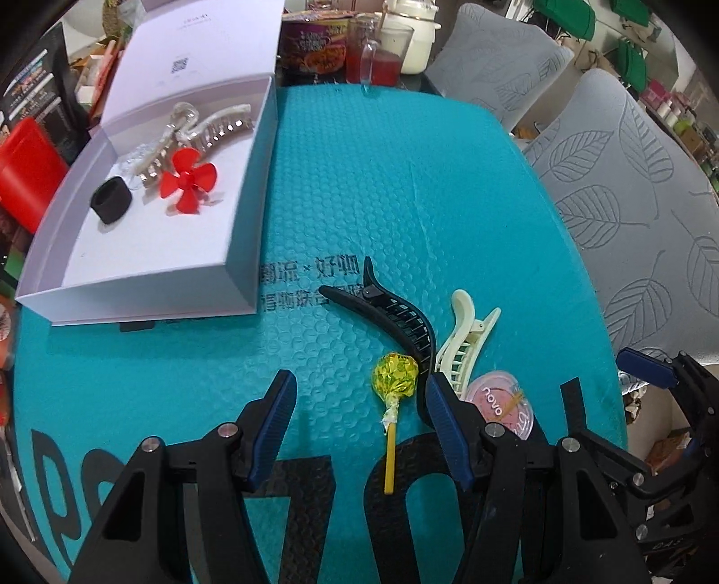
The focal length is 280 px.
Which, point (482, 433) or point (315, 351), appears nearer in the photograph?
point (482, 433)

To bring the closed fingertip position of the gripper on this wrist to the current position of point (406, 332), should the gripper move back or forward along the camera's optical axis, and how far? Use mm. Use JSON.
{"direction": "forward", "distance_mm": 22}

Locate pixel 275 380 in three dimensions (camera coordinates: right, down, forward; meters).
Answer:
(-0.033, 0.031, 0.104)

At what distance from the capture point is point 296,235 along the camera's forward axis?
18.7 cm

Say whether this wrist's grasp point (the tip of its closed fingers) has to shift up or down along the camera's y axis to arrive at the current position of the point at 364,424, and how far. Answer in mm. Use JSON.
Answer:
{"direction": "down", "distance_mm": 33}

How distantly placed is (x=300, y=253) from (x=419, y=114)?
228 mm

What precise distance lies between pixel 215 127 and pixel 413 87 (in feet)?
1.023

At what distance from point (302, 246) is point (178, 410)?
136mm

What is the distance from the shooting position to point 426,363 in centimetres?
14.5

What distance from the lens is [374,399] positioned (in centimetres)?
15.2

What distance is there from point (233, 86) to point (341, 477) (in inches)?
13.17

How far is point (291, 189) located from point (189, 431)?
18.8 cm

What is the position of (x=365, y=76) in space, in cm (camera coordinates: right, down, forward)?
(0.8, -27.0, 24.4)

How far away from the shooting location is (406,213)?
20.4cm

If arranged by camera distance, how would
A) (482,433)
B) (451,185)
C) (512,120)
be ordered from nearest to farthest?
(482,433), (451,185), (512,120)

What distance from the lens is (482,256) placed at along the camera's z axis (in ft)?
0.647

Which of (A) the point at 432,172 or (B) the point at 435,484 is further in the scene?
(A) the point at 432,172

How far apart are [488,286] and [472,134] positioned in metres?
0.199

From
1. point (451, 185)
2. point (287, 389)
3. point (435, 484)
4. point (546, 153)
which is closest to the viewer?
point (287, 389)

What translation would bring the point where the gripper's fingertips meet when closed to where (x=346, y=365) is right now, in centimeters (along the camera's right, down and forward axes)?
(-0.7, 0.1, 2.7)

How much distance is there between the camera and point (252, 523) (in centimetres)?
11.3

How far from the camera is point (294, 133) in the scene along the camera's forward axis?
0.758 feet

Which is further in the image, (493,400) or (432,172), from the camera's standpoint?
(432,172)

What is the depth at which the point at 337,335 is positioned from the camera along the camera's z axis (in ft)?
0.536

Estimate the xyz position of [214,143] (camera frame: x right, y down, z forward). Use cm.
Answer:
(-13.9, -15.5, 20.7)

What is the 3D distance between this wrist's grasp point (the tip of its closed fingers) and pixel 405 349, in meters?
0.038

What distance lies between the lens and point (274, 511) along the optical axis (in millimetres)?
119
